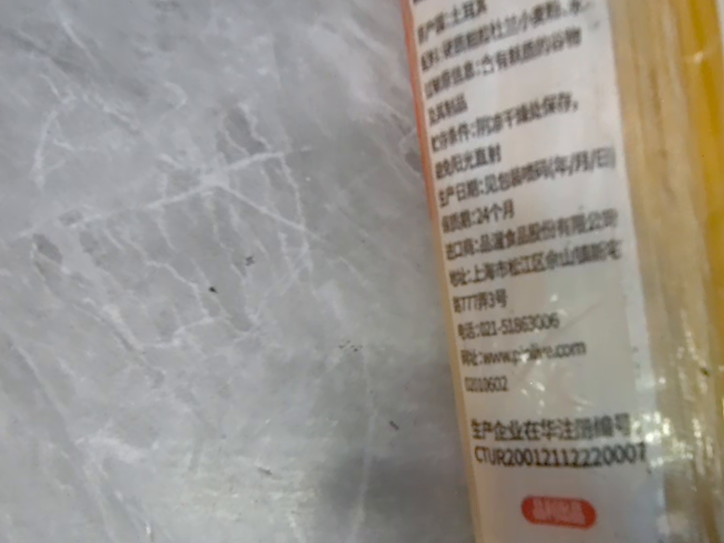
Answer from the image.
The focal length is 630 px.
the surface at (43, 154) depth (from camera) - 15.3 centimetres
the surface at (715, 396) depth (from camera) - 8.4 centimetres
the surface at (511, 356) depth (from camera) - 10.0 centimetres
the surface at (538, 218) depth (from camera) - 9.7 centimetres
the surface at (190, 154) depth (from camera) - 14.3 centimetres
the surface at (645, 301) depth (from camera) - 8.8 centimetres
